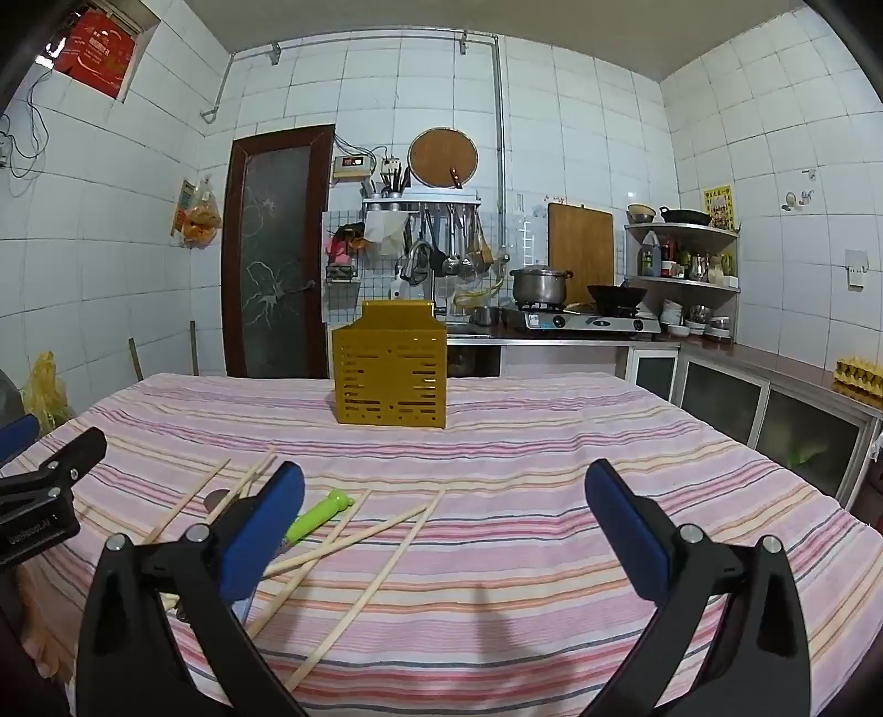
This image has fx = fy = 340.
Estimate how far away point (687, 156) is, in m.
1.559
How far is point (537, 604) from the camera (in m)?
0.164
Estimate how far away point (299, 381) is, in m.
0.618
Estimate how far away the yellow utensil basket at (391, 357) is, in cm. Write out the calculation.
Real span ≈ 15.1 cm
Edges: (333, 362), (446, 364)
Apparent span = √((446 − 333)² + (364 − 362)²) = 113 px
Distance from the camera = focal length × real span ÷ apparent span = 340 × 15.1 ÷ 113 = 45.4 cm
